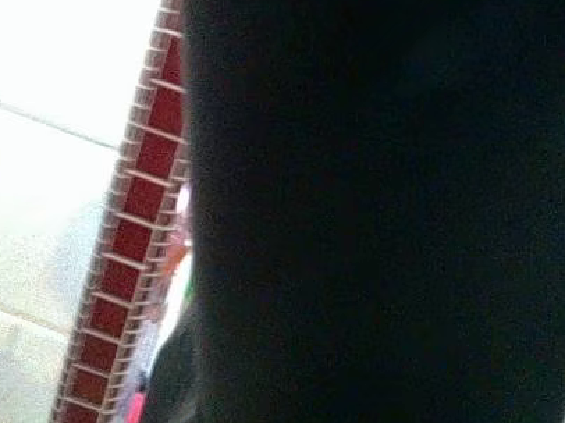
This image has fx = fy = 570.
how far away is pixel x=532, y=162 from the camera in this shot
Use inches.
2.5

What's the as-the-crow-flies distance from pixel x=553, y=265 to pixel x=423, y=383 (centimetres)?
2.0

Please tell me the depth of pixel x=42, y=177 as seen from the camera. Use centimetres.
58.9

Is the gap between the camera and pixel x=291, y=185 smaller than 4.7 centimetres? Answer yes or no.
No.

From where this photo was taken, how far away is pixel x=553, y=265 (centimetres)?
6.6

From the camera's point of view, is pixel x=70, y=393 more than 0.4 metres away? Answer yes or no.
Yes.

